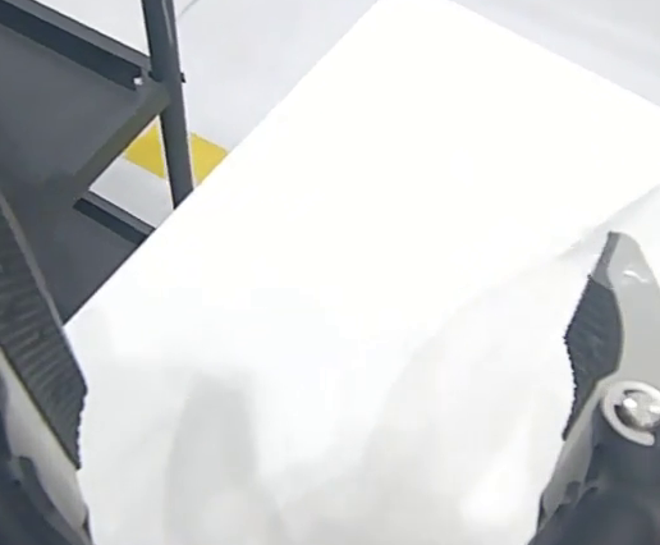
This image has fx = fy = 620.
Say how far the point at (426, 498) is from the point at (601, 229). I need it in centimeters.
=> 13.3 centimeters
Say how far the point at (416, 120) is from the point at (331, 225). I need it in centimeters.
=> 6.9 centimeters
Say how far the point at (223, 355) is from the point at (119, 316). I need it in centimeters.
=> 4.0 centimeters
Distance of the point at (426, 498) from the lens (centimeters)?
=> 20.4 centimeters
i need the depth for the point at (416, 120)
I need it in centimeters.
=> 27.3 centimeters
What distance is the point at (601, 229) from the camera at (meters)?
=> 0.257 meters
